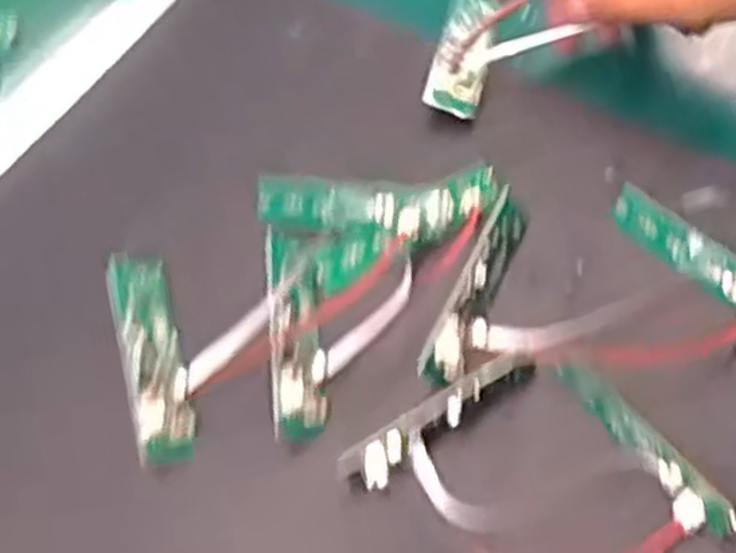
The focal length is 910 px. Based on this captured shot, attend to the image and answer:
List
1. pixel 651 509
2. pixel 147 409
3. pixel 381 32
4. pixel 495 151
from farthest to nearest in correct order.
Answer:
pixel 381 32, pixel 495 151, pixel 147 409, pixel 651 509

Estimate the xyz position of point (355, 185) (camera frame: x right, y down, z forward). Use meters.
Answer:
(-0.004, -0.039, 0.383)

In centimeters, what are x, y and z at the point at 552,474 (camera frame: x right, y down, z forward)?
(6.7, 7.0, 32.8)

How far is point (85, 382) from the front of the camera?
0.406 meters

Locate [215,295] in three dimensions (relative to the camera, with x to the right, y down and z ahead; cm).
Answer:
(-6.5, 0.7, 42.1)

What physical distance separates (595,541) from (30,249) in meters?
0.270

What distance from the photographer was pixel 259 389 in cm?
38.1

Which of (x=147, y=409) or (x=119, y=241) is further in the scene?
(x=119, y=241)

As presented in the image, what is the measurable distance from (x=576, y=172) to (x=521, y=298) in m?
0.064

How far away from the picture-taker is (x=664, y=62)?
0.417 metres

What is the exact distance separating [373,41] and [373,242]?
0.119 meters

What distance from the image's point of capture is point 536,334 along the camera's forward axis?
34.3 cm

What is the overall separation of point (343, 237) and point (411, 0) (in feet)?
0.485

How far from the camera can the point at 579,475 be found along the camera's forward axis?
326mm

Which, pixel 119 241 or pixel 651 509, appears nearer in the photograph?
pixel 651 509

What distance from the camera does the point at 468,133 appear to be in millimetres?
402

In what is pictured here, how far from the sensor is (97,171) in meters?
0.429

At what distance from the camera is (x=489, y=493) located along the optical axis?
0.330 m

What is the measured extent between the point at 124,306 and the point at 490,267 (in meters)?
0.146

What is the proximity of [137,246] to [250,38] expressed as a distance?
11.0 centimetres

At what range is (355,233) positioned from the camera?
383 millimetres

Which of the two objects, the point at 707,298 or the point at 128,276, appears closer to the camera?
the point at 707,298

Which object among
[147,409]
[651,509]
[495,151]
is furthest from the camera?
[495,151]
